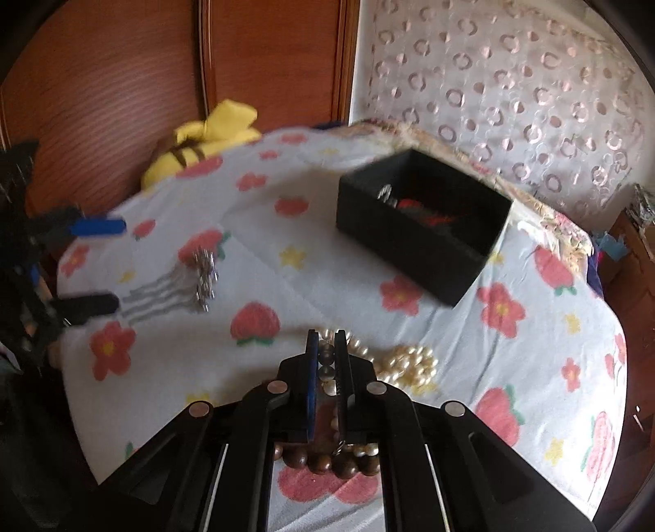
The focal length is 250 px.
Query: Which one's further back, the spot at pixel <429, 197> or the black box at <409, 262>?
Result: The spot at pixel <429, 197>.
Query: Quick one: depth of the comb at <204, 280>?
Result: 17.4 cm.
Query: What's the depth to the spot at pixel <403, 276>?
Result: 20.0 cm.
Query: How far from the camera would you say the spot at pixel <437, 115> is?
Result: 153.5 cm.
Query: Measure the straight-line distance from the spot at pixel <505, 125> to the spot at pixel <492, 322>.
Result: 191.6 cm.
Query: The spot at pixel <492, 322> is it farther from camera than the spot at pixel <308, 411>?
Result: Yes.
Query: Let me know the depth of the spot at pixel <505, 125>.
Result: 121.6 cm.
